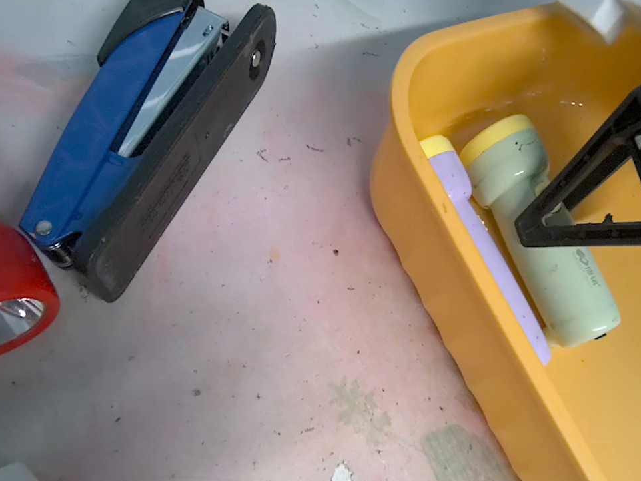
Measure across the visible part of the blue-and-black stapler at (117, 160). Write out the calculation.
Actual span ≈ 13.6 cm
Edges: (51, 259), (215, 14)
Span in pixels = sqrt((215 - 51)^2 + (259 - 14)^2) = 295 px
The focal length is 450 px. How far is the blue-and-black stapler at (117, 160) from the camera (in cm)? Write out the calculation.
Depth = focal length * actual span / span in pixels = 450 * 13.6 / 295 = 20.7 cm
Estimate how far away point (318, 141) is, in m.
0.256
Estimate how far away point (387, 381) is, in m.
0.227
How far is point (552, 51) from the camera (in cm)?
27.3
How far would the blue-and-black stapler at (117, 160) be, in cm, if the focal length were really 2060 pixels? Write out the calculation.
Depth = focal length * actual span / span in pixels = 2060 * 13.6 / 295 = 95.0 cm
